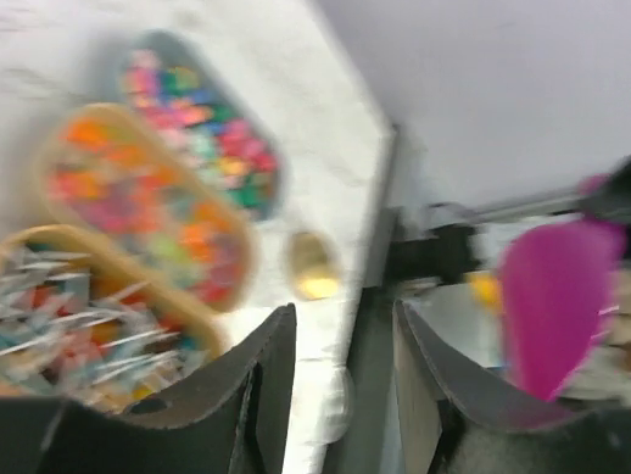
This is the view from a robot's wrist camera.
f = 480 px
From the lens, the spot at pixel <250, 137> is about 0.480 m away.
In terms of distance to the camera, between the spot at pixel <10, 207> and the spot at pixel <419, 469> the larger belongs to the spot at pixel <10, 207>.
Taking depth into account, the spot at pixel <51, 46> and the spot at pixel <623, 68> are 0.792 m apart.
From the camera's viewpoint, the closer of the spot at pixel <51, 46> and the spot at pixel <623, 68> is the spot at pixel <51, 46>.
